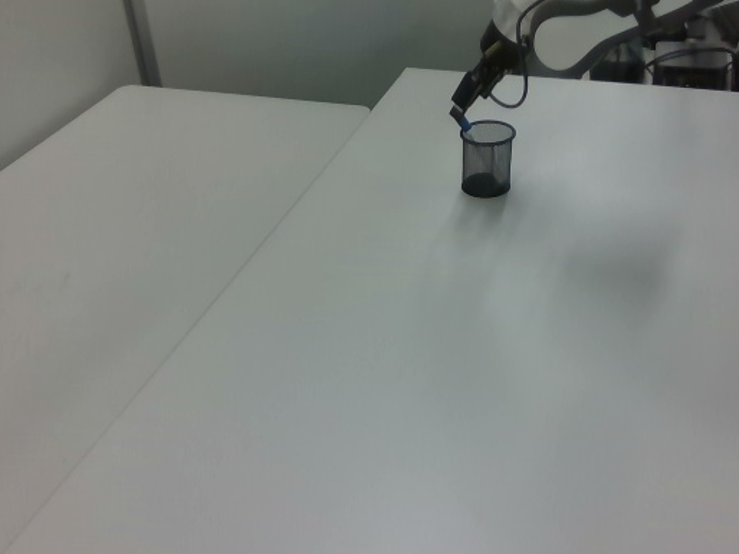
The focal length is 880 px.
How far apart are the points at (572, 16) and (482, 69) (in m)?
0.242
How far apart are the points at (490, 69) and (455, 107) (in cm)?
8.9
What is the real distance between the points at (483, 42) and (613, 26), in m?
0.268
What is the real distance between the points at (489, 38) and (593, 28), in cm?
23.2
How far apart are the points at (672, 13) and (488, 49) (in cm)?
32.0
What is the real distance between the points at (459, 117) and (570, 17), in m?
0.323
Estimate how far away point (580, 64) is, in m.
1.095
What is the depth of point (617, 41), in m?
1.055
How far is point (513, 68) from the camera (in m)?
1.286
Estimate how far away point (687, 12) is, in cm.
99.8
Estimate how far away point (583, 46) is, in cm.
107.6
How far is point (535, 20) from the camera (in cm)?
111.3
